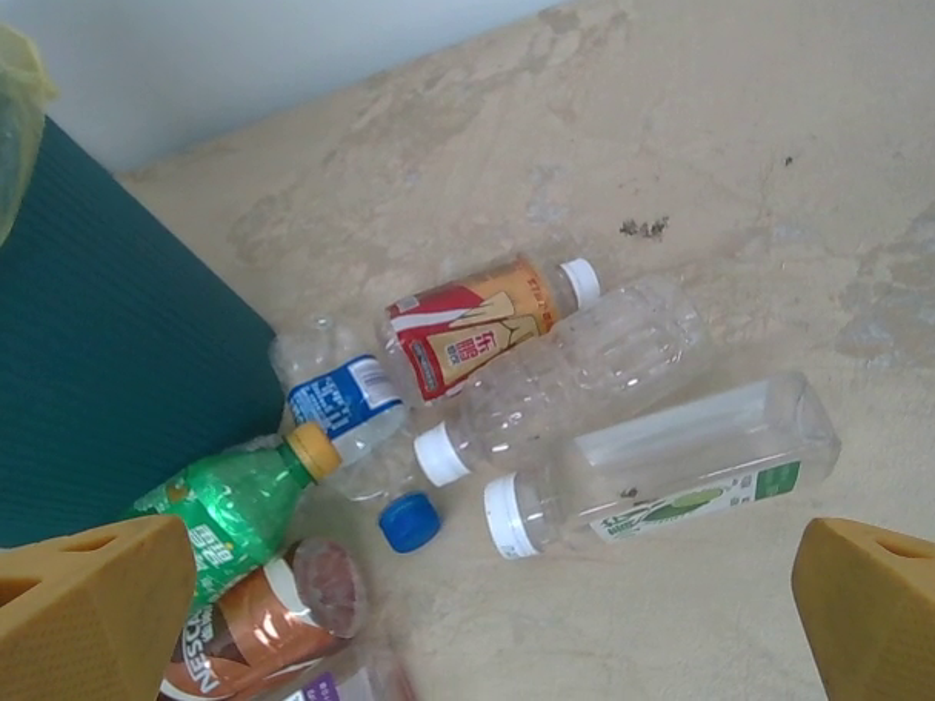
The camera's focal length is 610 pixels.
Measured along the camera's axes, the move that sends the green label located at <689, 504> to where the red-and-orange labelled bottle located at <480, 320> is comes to 0.098 m left, 0.086 m up and 0.057 m forward.
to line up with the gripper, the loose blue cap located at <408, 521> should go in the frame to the right.
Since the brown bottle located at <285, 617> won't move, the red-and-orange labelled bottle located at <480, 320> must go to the left in the image to meet it.
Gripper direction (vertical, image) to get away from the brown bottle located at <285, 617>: up.
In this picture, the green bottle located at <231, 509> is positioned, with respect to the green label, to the left.
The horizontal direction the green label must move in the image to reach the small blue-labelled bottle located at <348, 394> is left.
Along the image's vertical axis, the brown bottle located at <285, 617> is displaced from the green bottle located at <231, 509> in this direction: down.
